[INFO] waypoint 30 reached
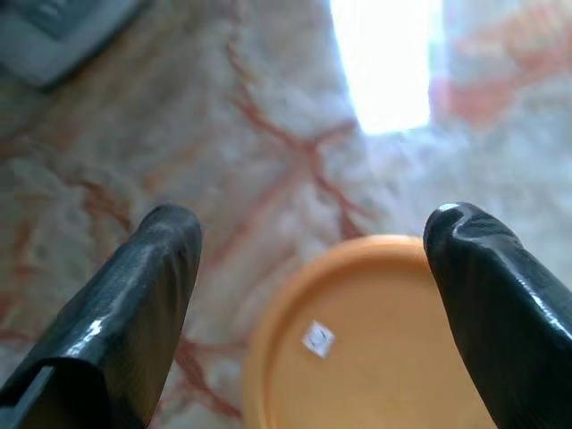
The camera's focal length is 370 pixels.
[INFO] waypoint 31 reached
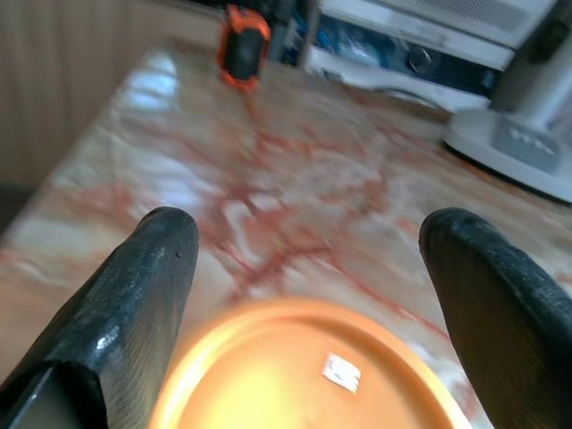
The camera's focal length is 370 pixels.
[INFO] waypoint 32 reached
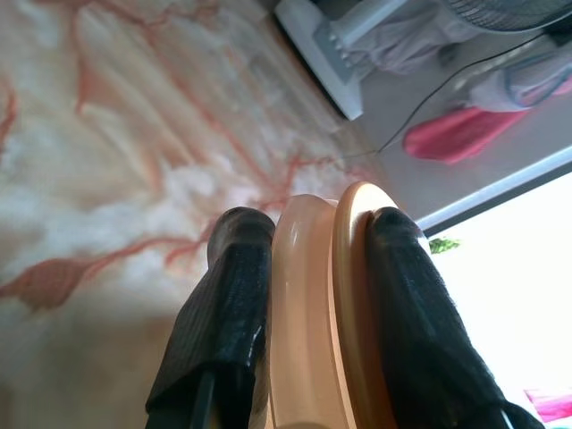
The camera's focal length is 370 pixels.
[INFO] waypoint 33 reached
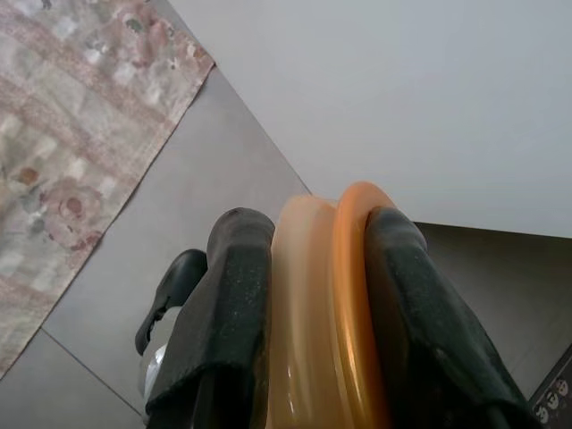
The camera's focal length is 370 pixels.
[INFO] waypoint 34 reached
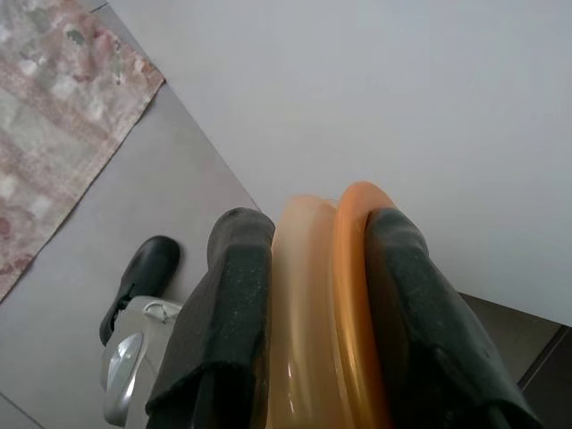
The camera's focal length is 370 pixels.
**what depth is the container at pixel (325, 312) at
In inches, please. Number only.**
2.9

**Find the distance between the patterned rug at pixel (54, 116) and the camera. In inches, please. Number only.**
21.8

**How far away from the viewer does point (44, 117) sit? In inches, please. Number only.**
21.6

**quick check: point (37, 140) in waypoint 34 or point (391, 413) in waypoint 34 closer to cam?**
point (391, 413) in waypoint 34

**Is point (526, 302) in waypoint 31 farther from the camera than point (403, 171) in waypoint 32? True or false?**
False.

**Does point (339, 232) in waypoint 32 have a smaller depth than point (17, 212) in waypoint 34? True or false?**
True.

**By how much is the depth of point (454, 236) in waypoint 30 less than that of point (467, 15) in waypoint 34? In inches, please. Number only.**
3.3

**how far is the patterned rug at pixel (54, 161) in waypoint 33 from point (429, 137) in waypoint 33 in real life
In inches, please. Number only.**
21.8

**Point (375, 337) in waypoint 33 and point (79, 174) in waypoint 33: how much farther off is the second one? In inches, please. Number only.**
20.2

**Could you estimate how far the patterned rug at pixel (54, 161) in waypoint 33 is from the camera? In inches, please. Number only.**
22.3

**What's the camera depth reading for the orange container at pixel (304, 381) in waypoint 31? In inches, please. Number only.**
6.4

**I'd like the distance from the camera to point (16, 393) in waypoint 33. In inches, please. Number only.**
22.5

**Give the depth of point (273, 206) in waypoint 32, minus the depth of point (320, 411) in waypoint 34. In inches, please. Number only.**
7.6

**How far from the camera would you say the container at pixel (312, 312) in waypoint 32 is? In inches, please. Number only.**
3.0

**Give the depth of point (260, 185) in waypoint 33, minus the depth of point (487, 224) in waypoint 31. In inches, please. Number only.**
23.6

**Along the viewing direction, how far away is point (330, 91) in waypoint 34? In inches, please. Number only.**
11.3

